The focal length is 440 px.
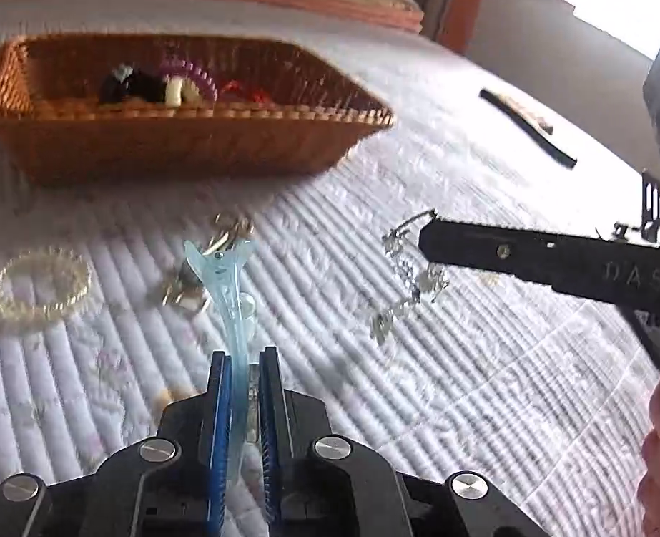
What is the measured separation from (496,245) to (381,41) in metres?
1.092

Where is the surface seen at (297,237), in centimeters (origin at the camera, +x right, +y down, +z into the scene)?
(-2.0, -1.9, 27.1)

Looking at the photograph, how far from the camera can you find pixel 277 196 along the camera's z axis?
29.7cm

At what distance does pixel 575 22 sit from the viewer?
1551 millimetres

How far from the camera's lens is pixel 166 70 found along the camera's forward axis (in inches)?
10.69

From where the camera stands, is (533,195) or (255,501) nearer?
(255,501)

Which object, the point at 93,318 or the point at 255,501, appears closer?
the point at 255,501

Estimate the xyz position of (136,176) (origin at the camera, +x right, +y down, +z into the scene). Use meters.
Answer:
(-0.125, -0.061, 0.264)

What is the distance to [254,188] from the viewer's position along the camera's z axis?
0.977 feet

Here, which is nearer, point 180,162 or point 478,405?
point 478,405

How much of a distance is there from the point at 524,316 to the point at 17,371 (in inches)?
11.85

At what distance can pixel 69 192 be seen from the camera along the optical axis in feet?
0.772

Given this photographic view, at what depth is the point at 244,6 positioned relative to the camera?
3.289 feet

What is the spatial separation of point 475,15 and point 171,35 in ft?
7.014

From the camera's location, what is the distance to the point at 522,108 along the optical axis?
85.2cm

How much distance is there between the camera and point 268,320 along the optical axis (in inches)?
8.46

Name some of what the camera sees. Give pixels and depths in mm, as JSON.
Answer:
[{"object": "black strip", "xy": [525, 125], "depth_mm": 769}, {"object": "brown woven wicker basket", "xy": [175, 141], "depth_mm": 246}]
